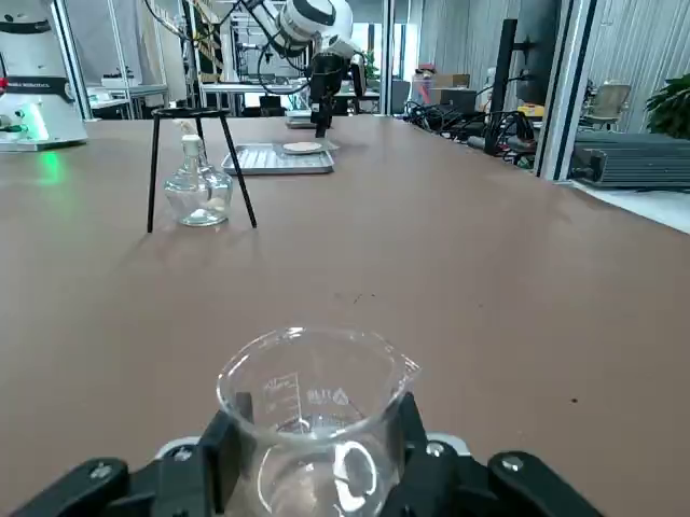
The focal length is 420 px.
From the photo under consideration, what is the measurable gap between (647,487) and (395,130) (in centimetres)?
122.3

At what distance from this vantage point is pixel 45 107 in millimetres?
922

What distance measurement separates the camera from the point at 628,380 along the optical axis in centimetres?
24.3

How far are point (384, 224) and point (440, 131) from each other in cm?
93.4

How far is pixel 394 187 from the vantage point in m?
0.65

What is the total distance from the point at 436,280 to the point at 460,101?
134.0cm

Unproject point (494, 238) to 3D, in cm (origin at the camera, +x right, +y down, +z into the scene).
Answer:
(16.0, -2.4, 45.1)

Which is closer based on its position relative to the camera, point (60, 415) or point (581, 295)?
point (60, 415)

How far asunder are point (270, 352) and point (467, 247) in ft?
0.98

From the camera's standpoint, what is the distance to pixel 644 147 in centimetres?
70.4

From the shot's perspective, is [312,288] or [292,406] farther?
[312,288]

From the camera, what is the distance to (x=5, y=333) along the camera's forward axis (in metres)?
0.28

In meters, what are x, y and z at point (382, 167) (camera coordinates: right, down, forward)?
(0.067, -0.174, 0.782)

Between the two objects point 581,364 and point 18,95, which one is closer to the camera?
point 581,364

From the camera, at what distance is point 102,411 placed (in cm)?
21.5

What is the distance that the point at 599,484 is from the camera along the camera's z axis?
0.18 metres

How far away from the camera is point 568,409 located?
22.0 cm

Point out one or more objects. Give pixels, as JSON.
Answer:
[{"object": "clear beaker", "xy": [314, 414]}]
